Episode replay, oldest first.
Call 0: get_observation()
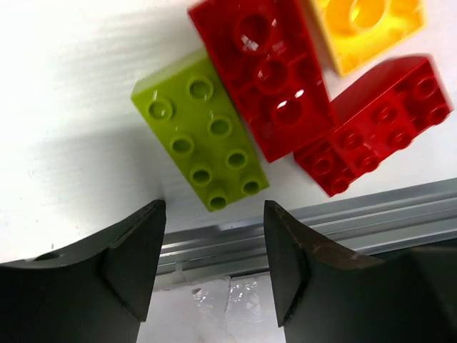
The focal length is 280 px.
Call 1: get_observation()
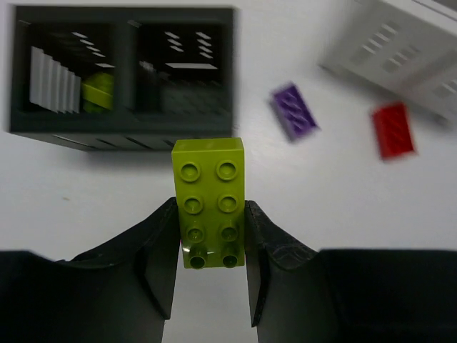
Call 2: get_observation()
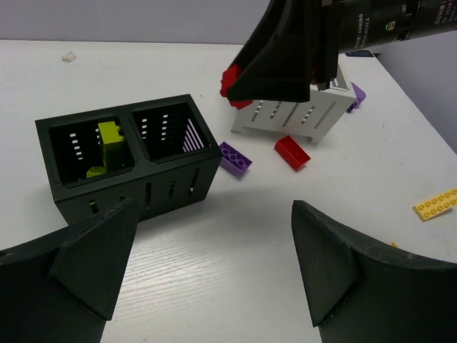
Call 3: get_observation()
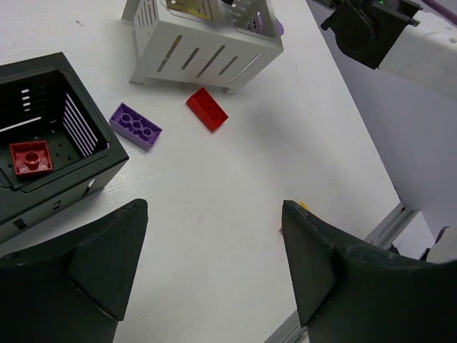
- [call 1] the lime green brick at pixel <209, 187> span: 6.7 centimeters
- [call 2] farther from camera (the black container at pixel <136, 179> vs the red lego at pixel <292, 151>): The red lego
